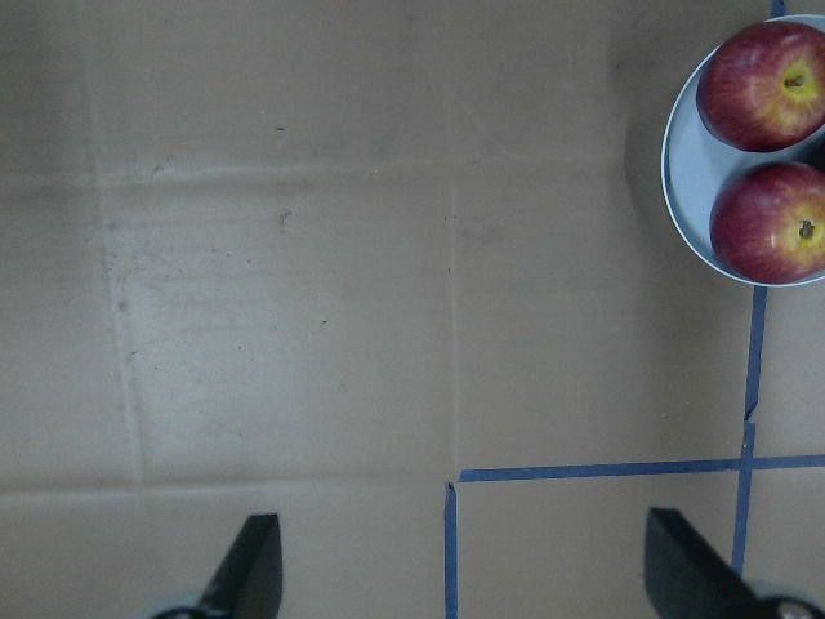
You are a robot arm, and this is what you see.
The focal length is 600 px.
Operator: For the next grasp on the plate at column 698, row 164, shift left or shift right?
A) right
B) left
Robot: A)
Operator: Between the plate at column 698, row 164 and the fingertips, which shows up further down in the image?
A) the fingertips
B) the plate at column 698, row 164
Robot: A)
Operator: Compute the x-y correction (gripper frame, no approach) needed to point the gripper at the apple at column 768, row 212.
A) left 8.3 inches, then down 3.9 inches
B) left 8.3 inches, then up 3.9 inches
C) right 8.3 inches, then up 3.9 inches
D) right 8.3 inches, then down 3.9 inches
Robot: C)
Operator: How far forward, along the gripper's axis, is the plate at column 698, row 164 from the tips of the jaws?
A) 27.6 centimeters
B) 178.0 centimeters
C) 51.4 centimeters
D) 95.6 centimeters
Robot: A)
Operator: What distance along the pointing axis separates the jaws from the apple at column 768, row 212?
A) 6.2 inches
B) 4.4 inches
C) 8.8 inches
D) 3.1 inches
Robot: C)
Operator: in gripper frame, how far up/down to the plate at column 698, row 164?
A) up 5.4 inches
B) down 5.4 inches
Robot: A)
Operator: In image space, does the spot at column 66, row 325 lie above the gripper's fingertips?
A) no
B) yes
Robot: B)
